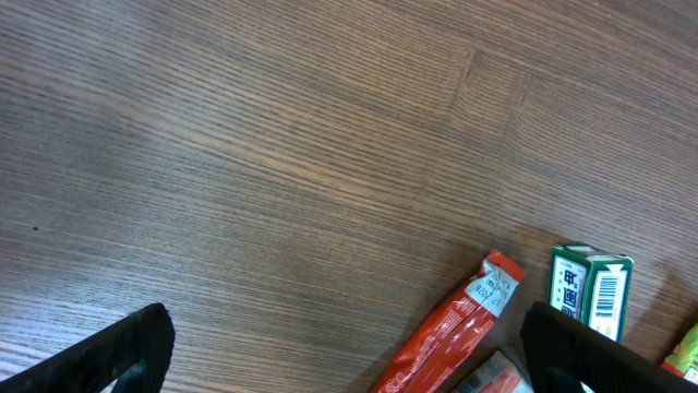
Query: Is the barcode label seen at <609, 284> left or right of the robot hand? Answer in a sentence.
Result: To line up with the barcode label seen at <609, 284>, the gripper must shift right.
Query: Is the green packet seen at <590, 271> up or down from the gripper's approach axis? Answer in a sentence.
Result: For pointing at the green packet seen at <590, 271>, the required vertical shift in gripper coordinates is down.
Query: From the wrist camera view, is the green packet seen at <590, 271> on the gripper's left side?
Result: No
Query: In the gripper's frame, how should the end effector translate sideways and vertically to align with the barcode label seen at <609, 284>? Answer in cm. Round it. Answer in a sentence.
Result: The in-plane displacement from the gripper axis to the barcode label seen at <609, 284> amounts to 14 centimeters to the right and 5 centimeters down.
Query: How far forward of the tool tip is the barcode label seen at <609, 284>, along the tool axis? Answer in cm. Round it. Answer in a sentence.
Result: The remaining forward travel before the fingers are even with the barcode label seen at <609, 284> is 8 centimeters.
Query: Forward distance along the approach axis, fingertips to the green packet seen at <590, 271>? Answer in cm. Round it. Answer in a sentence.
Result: The gripper's remaining advance to be level with the green packet seen at <590, 271> is 8 centimeters.
